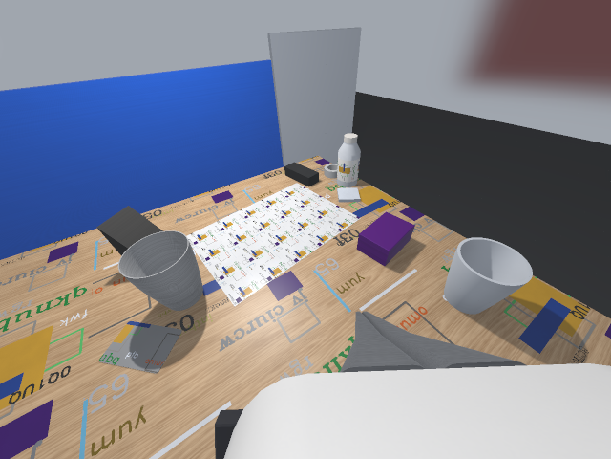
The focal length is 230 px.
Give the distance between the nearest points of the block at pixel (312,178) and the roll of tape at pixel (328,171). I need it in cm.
3.1 cm
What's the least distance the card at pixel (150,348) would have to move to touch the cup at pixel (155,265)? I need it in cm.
2.4 cm
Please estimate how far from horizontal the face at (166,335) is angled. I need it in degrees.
0 degrees
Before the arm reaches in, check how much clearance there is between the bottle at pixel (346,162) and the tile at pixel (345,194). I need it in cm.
1.6 cm
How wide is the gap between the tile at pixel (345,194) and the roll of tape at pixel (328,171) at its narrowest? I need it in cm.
6.3 cm
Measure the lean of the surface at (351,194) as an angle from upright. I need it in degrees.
88 degrees
